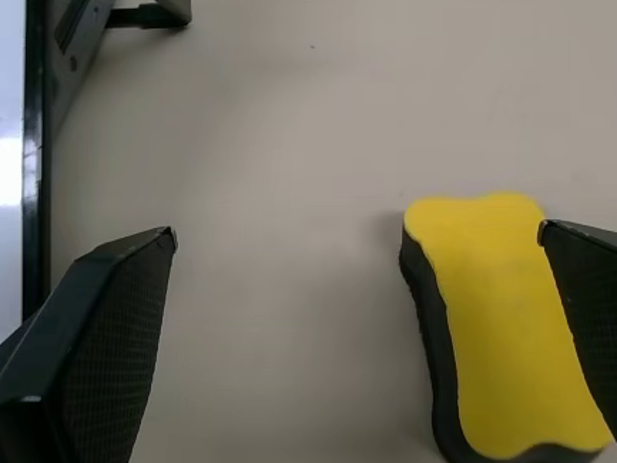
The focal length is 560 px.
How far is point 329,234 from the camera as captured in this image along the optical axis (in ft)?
0.545

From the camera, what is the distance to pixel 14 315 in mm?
118

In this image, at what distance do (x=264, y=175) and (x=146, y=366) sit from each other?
10.2cm

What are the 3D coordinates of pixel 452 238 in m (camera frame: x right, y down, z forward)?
(0.036, 0.002, 0.144)

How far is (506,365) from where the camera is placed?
0.123m

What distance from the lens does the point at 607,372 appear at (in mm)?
83

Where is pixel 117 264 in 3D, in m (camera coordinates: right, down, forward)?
(-0.026, 0.004, 0.075)

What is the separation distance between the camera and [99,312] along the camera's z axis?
0.067 meters

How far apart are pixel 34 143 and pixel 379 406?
0.101 metres

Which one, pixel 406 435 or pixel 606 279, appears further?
pixel 406 435

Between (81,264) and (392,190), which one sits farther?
(392,190)

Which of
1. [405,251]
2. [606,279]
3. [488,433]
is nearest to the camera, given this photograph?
[606,279]

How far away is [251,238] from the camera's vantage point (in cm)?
16.4

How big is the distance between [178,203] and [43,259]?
0.056 m

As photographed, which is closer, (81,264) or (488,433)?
(81,264)

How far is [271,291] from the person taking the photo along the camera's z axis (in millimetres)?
154

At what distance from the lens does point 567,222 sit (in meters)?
0.099

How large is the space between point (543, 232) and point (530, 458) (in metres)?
0.048

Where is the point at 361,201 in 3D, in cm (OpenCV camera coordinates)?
(1.6, -0.9, 17.3)

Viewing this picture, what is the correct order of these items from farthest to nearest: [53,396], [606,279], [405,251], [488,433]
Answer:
[405,251], [488,433], [606,279], [53,396]

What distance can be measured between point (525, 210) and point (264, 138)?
0.086m

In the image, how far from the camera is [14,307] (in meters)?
0.118

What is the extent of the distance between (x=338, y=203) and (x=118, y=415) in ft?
0.357
